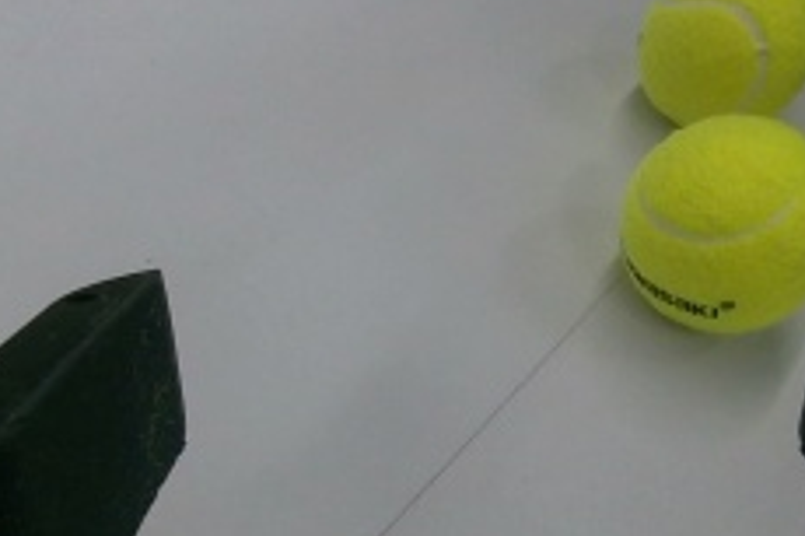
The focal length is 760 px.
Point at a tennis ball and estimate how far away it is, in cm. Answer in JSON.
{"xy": [736, 211], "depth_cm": 21.0}
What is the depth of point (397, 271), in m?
0.25
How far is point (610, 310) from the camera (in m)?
0.26
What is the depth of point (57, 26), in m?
0.29
